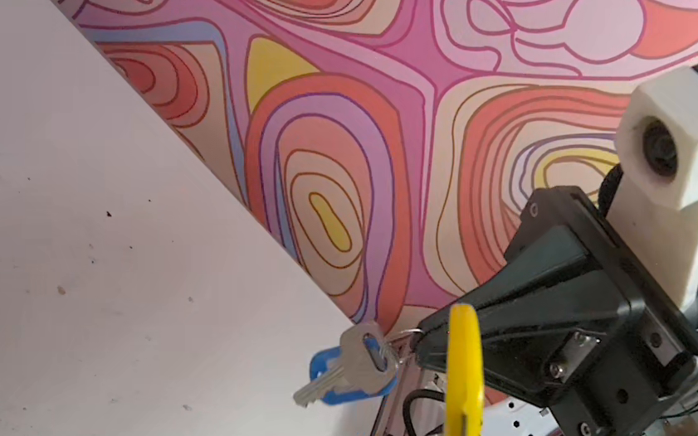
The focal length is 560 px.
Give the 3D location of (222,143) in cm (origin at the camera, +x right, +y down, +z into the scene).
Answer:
(-17.3, -9.2, 86.7)

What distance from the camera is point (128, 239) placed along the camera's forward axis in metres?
0.601

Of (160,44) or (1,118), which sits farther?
(160,44)

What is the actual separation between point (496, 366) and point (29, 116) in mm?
567

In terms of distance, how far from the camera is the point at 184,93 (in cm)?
86.2

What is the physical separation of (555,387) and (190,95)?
738 millimetres

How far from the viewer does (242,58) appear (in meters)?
0.824

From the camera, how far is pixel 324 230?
2.817 ft

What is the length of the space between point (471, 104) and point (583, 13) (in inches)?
6.58

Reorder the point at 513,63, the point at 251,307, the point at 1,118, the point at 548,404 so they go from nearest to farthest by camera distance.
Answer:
the point at 548,404 → the point at 1,118 → the point at 251,307 → the point at 513,63

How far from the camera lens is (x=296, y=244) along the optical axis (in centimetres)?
88.0

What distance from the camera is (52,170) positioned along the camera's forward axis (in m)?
0.596

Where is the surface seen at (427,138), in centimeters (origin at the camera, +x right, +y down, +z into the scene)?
(11.3, -9.7, 77.8)

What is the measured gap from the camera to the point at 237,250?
0.720 m

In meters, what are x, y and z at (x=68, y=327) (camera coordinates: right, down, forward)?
(-0.224, 0.088, 0.484)

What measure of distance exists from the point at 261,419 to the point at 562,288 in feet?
1.386

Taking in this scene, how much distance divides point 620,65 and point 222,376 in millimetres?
579

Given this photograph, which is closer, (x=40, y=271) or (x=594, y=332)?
(x=594, y=332)

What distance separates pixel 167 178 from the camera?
0.714 meters

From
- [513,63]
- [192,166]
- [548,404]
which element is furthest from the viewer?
[192,166]

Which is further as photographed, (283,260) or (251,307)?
(283,260)

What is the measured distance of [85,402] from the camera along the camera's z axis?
1.471 ft

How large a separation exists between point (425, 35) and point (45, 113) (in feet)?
1.432
